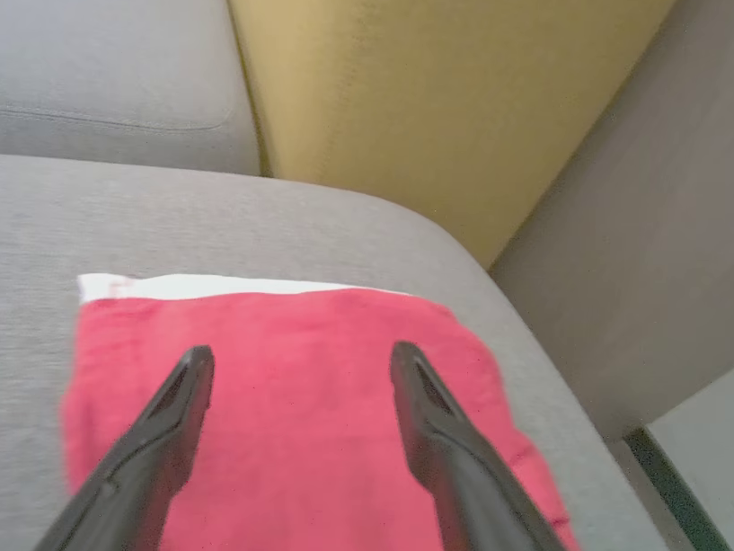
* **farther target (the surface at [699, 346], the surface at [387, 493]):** the surface at [699, 346]
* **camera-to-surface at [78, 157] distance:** 368mm
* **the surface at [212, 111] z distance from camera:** 452mm
